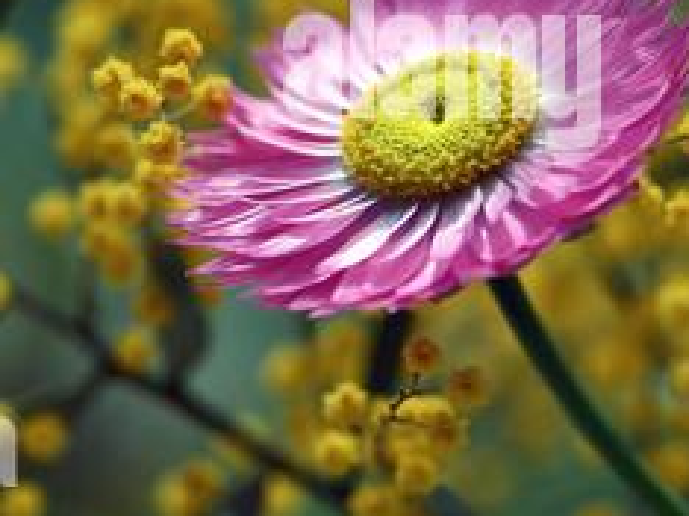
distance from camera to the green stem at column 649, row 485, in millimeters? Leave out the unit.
195
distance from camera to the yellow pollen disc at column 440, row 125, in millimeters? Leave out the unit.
200
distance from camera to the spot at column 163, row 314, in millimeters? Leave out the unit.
239
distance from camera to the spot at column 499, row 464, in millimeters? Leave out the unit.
284
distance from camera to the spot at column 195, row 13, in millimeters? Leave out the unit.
260
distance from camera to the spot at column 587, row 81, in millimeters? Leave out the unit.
200
